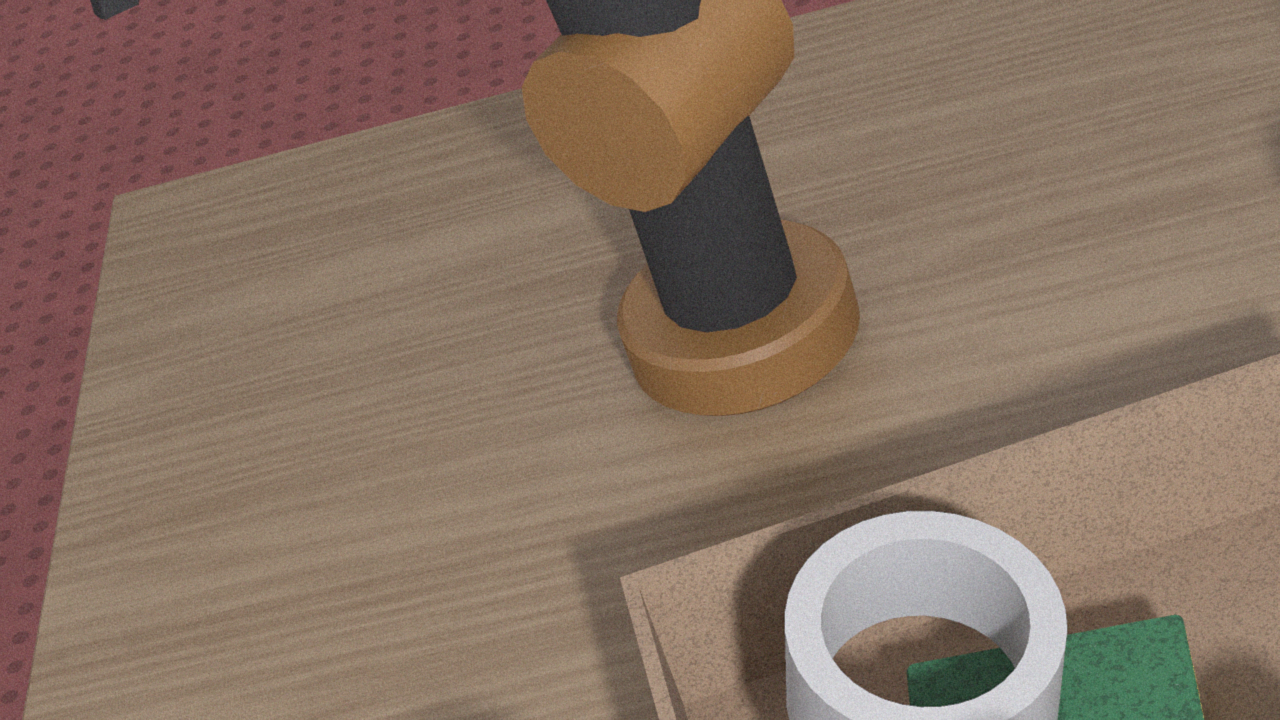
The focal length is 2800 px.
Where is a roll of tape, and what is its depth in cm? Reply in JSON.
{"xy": [924, 583], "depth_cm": 106.4}
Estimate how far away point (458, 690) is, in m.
1.21
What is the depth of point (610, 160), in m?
1.23
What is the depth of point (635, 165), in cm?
122.6
